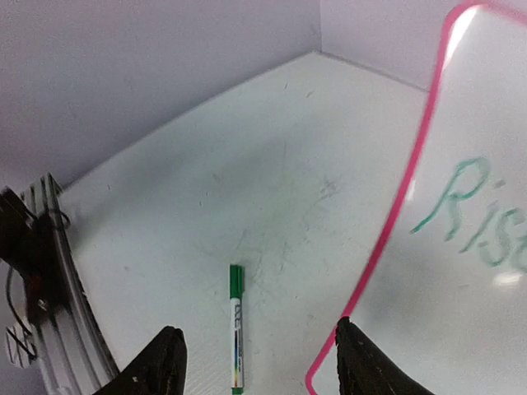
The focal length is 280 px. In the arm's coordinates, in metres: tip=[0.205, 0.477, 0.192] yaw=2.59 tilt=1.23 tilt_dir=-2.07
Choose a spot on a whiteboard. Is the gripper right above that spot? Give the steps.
Whiteboard: pixel (440, 294)
Spot straight below the gripper: (288, 387)
Offset right in the image ≈ 0.092 m
Offset up in the image ≈ 0.022 m
Image right, in the arm's axes = (cos(yaw), sin(yaw)) = (cos(2.59), sin(2.59)) = (-0.852, 0.524)
Image up, in the arm's axes = (-sin(yaw), cos(yaw)) = (-0.524, -0.852)
Move = offset right * image right + offset up * image up = 0.092 * (-0.852, 0.524) + 0.022 * (-0.524, -0.852) = (-0.090, 0.029) m
New position = tip + move = (0.205, 0.477) + (-0.090, 0.029) = (0.115, 0.506) m
Length of the move = sqrt((-0.090)^2 + 0.029^2) = 0.095 m
Lined up (within 0.02 m)? 0.095 >= 0.02, so no
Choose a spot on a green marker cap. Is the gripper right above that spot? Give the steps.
Green marker cap: pixel (236, 271)
Spot straight below the gripper: (288, 387)
Offset right in the image ≈ -0.049 m
Offset up in the image ≈ 0.128 m
Image right, in the arm's axes = (cos(yaw), sin(yaw)) = (cos(2.59), sin(2.59)) = (-0.852, 0.524)
Image up, in the arm's axes = (-sin(yaw), cos(yaw)) = (-0.524, -0.852)
Move = offset right * image right + offset up * image up = -0.049 * (-0.852, 0.524) + 0.128 * (-0.524, -0.852) = (-0.025, -0.135) m
New position = tip + move = (0.205, 0.477) + (-0.025, -0.135) = (0.180, 0.342) m
Length of the move = sqrt((-0.025)^2 + (-0.135)^2) = 0.137 m
Lined up (within 0.02 m)? 0.137 >= 0.02, so no
